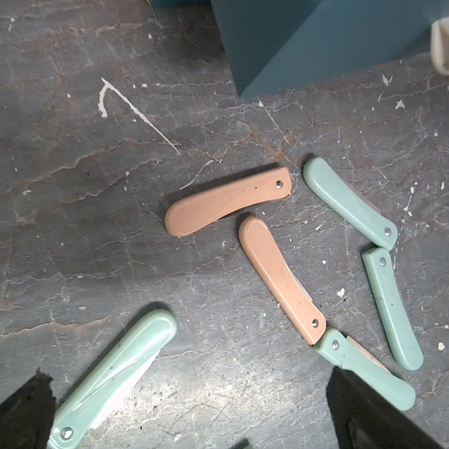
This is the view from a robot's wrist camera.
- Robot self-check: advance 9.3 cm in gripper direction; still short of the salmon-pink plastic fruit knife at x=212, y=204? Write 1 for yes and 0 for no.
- 1
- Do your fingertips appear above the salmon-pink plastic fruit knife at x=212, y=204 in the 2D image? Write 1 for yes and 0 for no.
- 0.
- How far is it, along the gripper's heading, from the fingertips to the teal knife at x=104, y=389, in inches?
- 2.1 in.
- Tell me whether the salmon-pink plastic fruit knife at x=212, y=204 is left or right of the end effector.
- Right.
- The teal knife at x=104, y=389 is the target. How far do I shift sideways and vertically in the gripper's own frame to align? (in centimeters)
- 5.4 cm left; 7.2 cm down.
